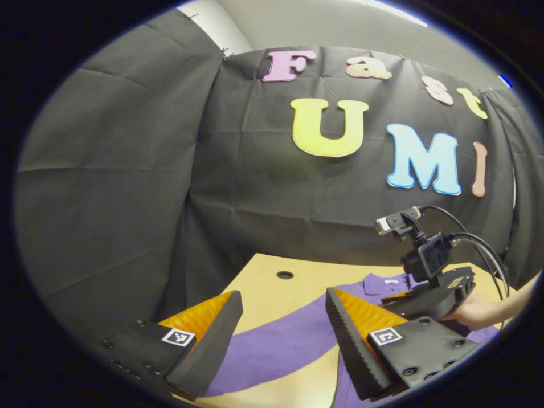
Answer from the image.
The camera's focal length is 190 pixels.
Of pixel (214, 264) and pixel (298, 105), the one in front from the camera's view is pixel (298, 105).
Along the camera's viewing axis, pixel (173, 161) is 83.2 centimetres out.
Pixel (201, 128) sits 95.6 centimetres from the camera.
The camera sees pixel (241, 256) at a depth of 89.1 centimetres.
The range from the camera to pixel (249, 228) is 86.2 centimetres.
